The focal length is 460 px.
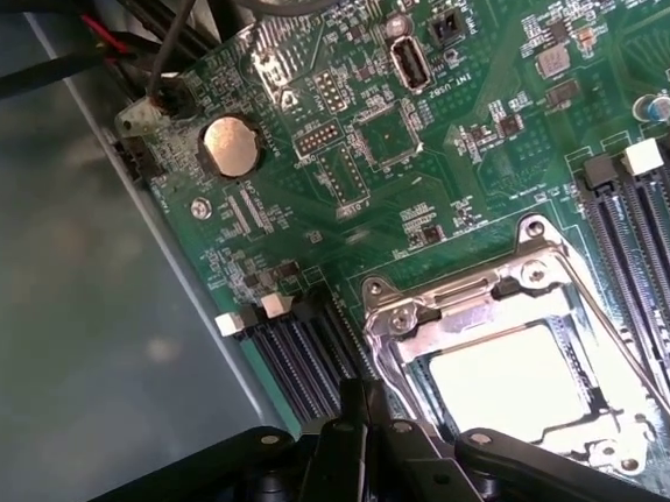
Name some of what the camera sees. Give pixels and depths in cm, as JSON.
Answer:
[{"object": "motherboard", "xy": [422, 142], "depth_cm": 14.4}]

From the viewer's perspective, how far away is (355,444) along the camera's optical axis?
97mm

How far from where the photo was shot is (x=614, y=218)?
135 mm

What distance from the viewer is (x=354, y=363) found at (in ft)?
0.562

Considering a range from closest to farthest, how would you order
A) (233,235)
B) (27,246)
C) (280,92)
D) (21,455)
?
(21,455) → (27,246) → (280,92) → (233,235)

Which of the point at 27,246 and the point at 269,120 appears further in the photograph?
the point at 269,120

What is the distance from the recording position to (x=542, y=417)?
0.515 ft

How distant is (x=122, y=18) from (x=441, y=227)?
0.458 ft

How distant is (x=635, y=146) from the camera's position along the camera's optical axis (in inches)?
4.52

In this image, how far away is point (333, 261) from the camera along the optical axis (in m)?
0.165

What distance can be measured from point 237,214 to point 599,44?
0.124 metres

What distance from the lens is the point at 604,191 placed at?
0.124 m

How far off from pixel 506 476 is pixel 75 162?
15.2 centimetres

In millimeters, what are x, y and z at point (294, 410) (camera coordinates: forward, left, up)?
(186, 17, -65)

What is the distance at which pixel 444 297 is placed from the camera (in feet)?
0.502

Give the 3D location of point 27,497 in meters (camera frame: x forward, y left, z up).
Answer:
(0.100, 0.069, -0.055)

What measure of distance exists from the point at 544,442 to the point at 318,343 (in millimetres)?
87

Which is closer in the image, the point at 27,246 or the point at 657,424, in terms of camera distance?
the point at 27,246
